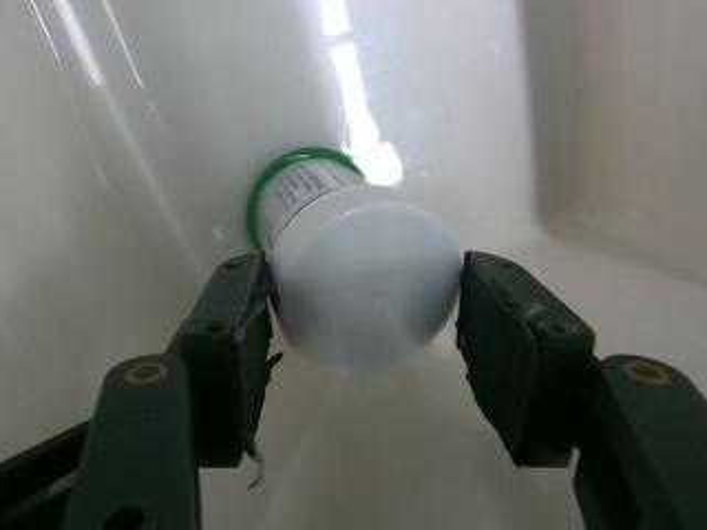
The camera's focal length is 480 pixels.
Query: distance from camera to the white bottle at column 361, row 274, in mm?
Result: 92 mm
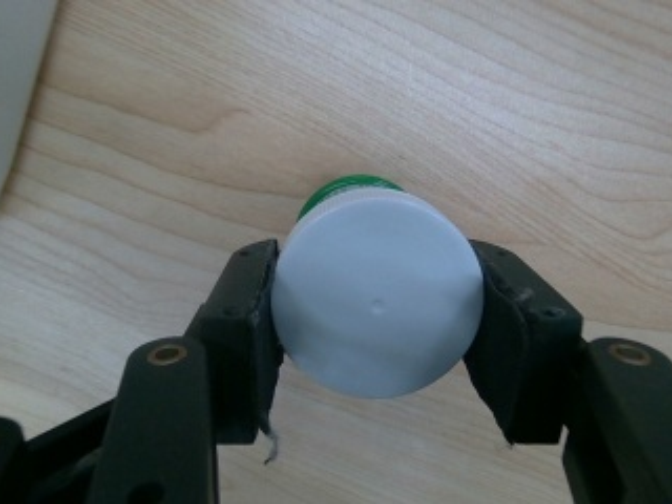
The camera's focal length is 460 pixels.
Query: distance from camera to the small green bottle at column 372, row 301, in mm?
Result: 88 mm
